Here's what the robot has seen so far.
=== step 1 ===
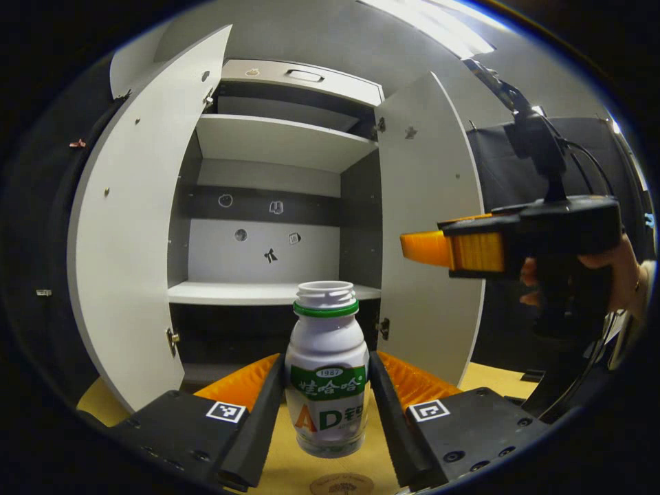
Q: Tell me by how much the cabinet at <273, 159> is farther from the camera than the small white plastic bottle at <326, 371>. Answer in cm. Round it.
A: 53
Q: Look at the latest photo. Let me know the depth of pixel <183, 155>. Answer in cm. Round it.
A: 33
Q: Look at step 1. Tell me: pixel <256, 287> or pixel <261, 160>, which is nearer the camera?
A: pixel <256, 287>
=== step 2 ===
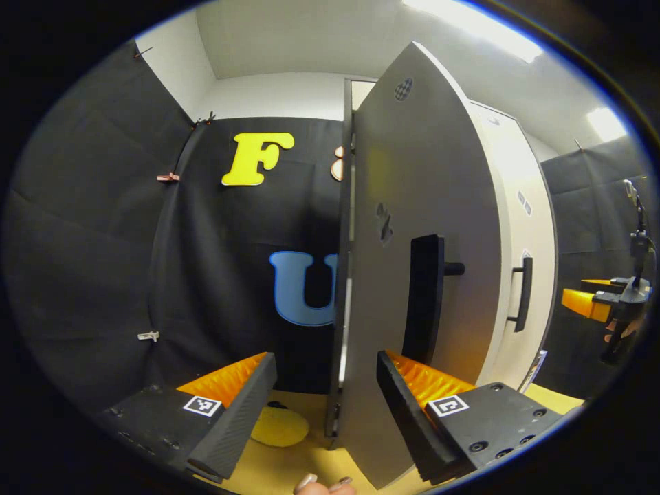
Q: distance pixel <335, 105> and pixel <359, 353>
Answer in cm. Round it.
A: 124
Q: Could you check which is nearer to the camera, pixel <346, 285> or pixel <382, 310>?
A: pixel <382, 310>
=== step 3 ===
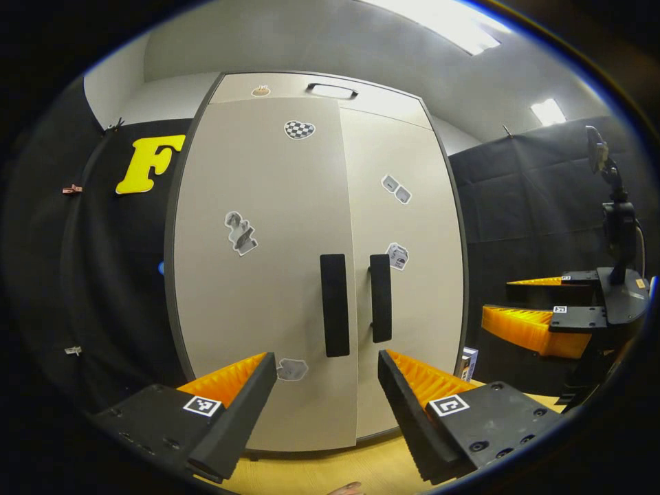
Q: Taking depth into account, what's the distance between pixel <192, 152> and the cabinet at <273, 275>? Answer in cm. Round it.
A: 27
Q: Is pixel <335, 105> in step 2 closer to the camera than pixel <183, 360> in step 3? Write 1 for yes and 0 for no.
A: 0
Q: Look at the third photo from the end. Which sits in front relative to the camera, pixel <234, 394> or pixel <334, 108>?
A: pixel <234, 394>
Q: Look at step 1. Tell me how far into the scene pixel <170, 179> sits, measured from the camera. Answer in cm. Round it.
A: 29
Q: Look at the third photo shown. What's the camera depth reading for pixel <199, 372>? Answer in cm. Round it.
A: 24
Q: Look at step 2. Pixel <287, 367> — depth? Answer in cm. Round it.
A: 78
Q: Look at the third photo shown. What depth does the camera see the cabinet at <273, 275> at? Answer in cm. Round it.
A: 27
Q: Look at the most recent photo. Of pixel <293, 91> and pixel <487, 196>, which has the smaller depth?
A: pixel <293, 91>
